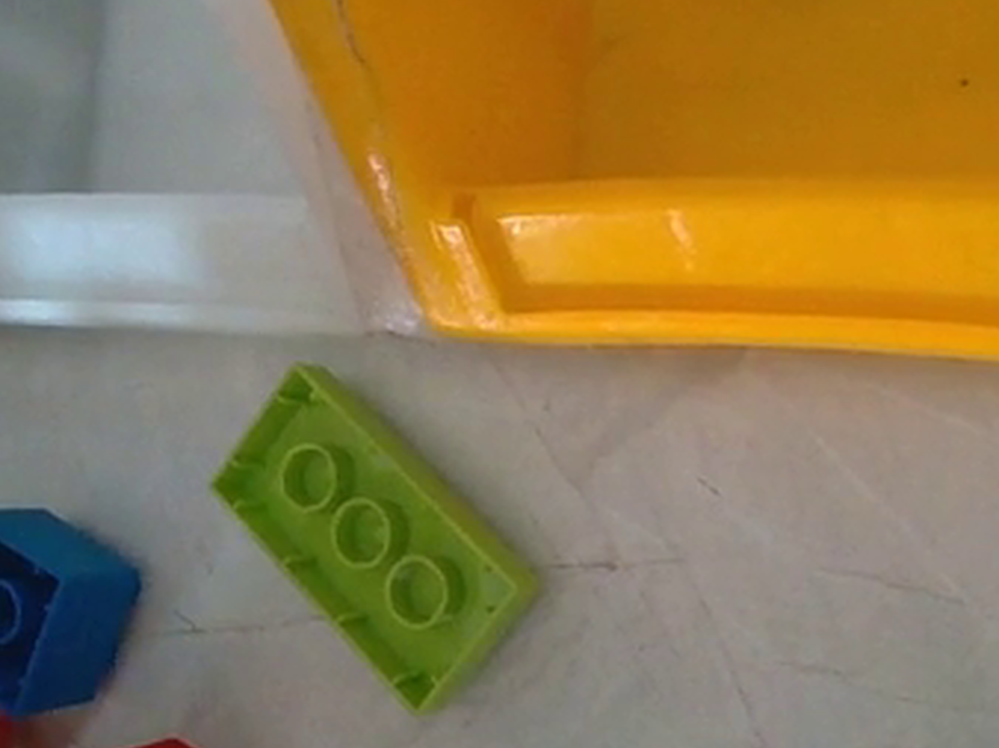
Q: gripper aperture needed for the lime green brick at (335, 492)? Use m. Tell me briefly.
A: Something like 0.034 meters.
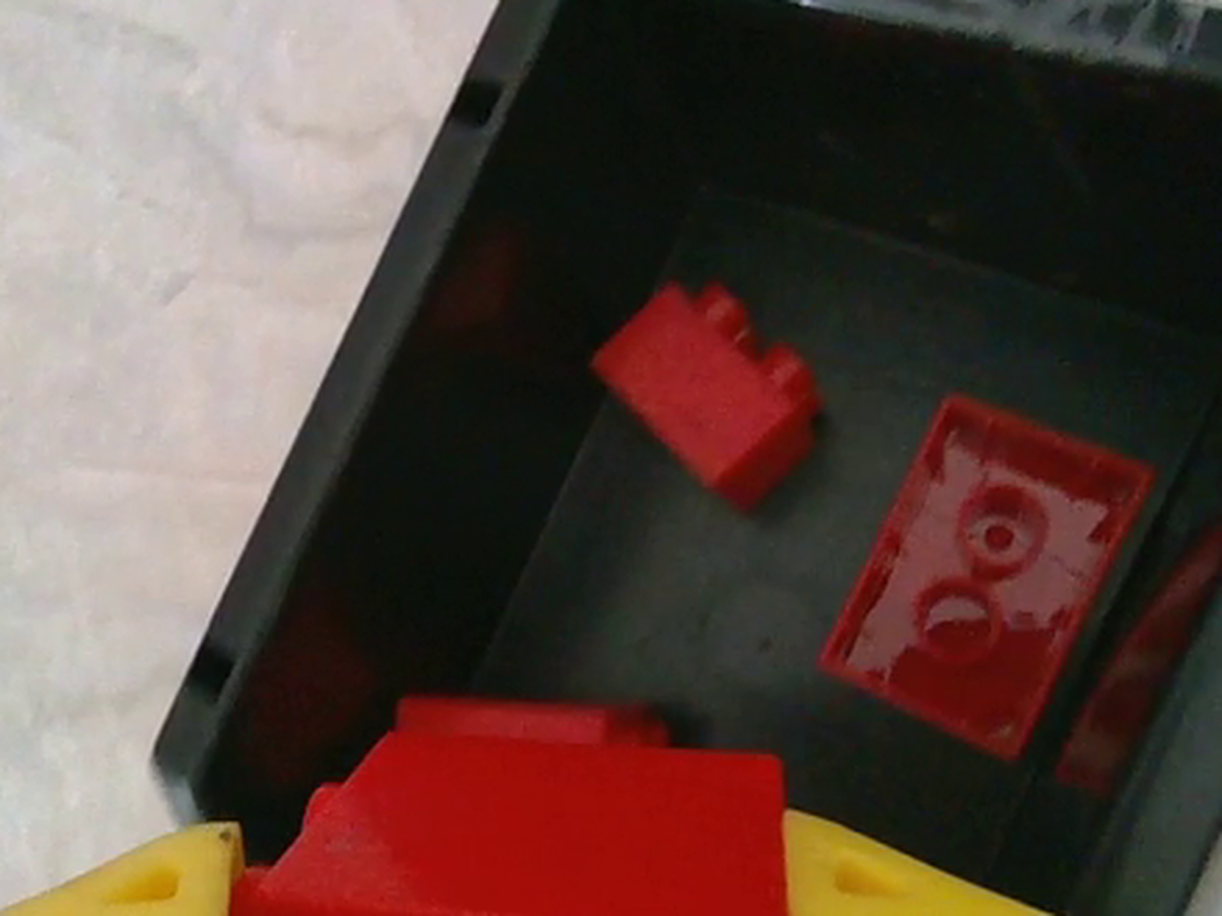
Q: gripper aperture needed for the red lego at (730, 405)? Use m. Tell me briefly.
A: Something like 0.021 meters.
